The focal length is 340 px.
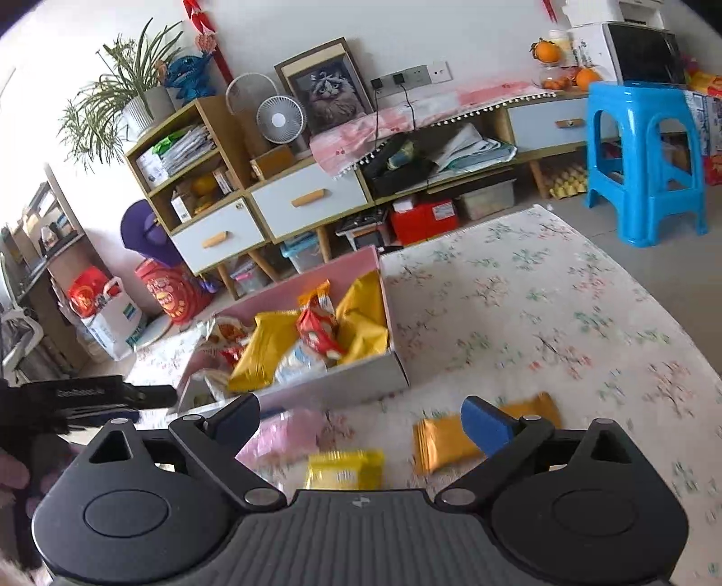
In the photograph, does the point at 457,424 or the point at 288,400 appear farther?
the point at 288,400

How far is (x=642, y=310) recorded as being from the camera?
0.736 ft

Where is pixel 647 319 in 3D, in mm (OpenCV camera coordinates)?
(249, 1, 214)

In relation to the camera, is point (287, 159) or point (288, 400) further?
point (287, 159)

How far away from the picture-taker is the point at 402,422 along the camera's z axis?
25.0 cm

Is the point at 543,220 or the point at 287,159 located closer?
the point at 543,220

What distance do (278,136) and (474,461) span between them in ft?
3.86

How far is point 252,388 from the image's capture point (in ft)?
1.00

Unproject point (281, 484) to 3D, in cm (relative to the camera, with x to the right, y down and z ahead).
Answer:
(-6.5, 13.2, 23.9)

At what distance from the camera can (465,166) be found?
97.3 centimetres

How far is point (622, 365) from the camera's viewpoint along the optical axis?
20.0cm

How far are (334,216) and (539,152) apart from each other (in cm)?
75.3

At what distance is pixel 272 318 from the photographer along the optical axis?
1.172 ft

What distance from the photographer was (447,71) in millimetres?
1001

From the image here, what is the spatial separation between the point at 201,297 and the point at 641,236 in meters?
1.71

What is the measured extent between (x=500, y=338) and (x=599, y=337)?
0.298ft

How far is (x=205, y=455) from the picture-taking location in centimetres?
6.9
